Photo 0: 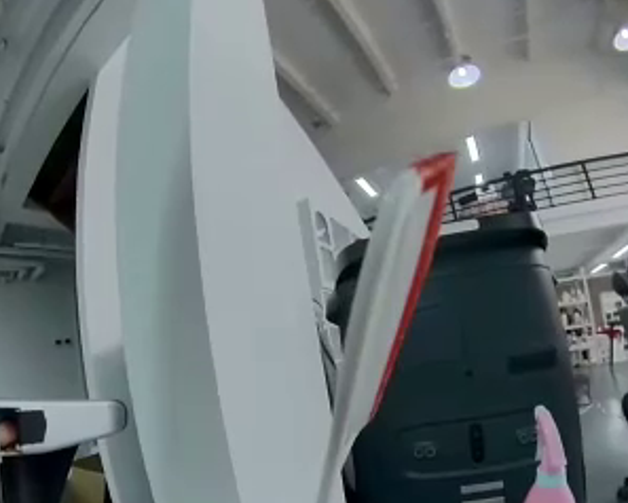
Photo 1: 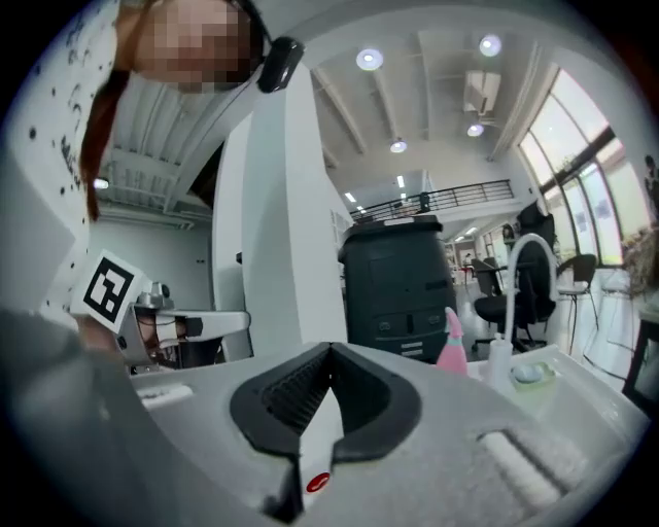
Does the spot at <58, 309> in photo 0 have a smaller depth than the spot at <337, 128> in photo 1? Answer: Yes.
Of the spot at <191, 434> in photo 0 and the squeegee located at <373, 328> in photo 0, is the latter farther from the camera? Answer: No.
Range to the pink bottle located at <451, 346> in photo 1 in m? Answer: Approximately 0.264 metres.
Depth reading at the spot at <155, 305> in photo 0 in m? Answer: Approximately 0.392 metres.
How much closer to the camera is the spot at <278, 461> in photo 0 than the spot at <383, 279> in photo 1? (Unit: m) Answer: 0.327 metres.
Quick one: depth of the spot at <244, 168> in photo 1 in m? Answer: Approximately 0.449 metres.
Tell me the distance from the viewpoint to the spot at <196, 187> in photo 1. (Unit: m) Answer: Approximately 1.819 metres.
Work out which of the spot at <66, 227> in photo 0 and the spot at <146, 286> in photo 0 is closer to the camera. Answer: The spot at <146, 286> in photo 0.
